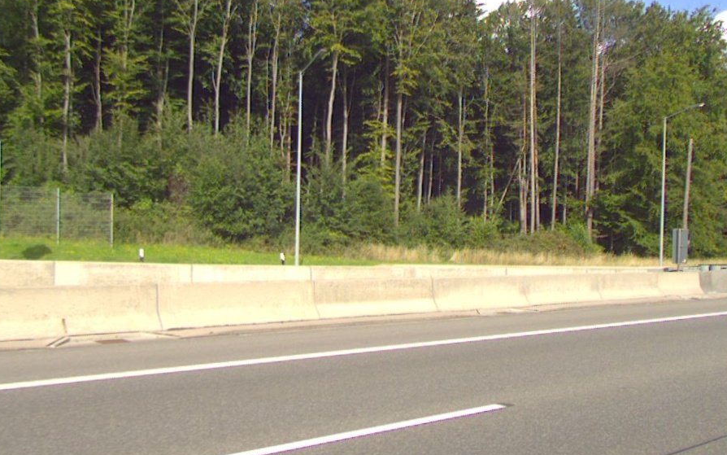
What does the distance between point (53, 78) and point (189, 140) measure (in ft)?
76.6

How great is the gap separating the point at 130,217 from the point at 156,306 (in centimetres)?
2829

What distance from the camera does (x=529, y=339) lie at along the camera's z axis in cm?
1333

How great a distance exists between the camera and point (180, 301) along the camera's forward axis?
13.9 m

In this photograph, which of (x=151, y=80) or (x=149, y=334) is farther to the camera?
(x=151, y=80)

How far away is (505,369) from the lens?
9977 mm

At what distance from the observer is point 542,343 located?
41.6 ft

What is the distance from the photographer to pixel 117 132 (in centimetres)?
4727

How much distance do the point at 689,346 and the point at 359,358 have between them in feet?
17.7

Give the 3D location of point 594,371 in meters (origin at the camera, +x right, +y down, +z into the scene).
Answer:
(2.82, 1.70, 10.01)

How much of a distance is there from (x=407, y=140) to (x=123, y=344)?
6824 centimetres

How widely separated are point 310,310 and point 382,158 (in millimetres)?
60521

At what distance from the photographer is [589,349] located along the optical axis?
1206 centimetres

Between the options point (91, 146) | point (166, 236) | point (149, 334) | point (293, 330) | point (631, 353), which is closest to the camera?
point (631, 353)

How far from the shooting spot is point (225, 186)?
41739mm

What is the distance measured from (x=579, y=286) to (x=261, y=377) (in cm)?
1510

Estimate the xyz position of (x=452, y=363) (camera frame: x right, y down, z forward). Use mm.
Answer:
(1126, 1672, 10346)

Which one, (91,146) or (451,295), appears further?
(91,146)

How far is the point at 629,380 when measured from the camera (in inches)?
363

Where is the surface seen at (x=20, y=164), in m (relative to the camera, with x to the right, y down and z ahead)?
(-19.53, -3.44, 45.07)

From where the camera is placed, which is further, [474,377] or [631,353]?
[631,353]

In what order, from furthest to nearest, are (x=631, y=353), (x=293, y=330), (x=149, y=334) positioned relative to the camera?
(x=293, y=330) → (x=149, y=334) → (x=631, y=353)

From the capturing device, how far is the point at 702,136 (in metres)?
72.6
